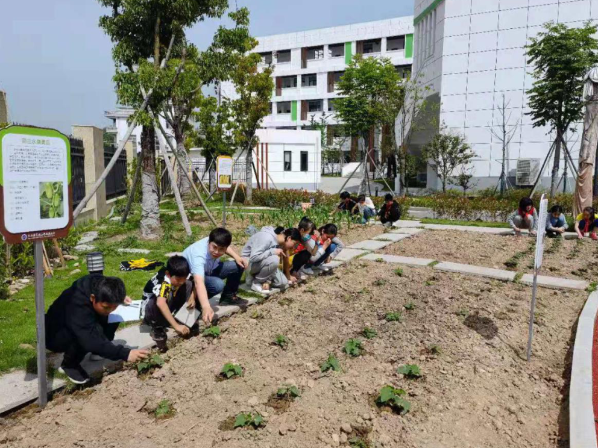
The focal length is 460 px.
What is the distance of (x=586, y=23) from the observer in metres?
19.1

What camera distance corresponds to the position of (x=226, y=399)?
11.4 feet

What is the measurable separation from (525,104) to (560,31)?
18.9 feet

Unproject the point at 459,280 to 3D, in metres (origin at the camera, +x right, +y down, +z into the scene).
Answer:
(2.51, 0.89, 7.12)

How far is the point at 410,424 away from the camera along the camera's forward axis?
127 inches

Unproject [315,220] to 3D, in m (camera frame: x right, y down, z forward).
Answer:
(0.43, -0.09, 11.66)

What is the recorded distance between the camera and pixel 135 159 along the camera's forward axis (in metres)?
17.5

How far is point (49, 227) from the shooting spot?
331 centimetres

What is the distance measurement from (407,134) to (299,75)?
29640 mm

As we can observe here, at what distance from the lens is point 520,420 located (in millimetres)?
3442

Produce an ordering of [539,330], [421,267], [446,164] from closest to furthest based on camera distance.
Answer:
[539,330] → [421,267] → [446,164]

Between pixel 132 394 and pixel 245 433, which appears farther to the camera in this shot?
pixel 132 394

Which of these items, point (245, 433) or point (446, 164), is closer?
point (245, 433)

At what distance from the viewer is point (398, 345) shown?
4.55 meters

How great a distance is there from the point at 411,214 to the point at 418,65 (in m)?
16.0

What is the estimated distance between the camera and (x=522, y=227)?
11393mm

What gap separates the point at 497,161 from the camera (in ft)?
77.8

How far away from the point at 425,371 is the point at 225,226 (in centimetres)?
845

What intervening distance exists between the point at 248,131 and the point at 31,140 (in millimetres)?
18046

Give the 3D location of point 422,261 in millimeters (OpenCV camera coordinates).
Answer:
(2263, 690, 8371)

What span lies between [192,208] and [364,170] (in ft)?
30.6

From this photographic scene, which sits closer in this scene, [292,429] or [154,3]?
[292,429]

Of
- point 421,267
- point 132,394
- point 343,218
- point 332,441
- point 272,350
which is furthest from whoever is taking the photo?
point 343,218
